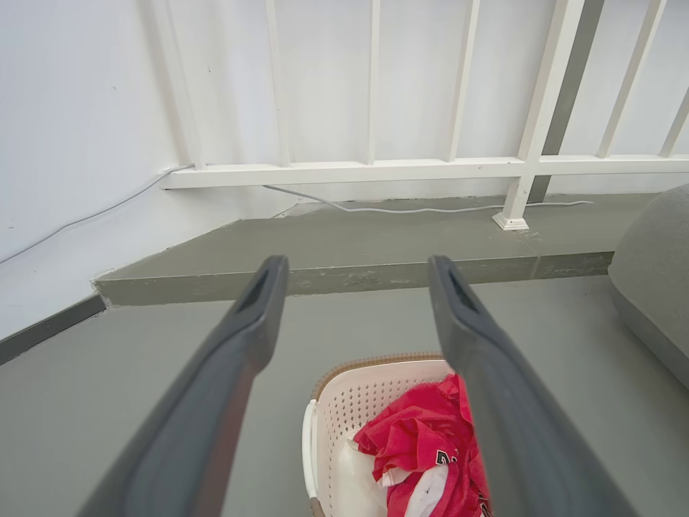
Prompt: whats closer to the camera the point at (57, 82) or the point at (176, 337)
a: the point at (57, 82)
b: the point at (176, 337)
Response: a: the point at (57, 82)

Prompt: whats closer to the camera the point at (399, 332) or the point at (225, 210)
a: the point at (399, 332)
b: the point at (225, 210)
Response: a: the point at (399, 332)

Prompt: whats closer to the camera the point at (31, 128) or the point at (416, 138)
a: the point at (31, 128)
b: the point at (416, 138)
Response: a: the point at (31, 128)

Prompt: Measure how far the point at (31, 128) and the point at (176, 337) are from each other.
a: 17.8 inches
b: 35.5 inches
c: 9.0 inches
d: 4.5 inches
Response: a: 17.8 inches

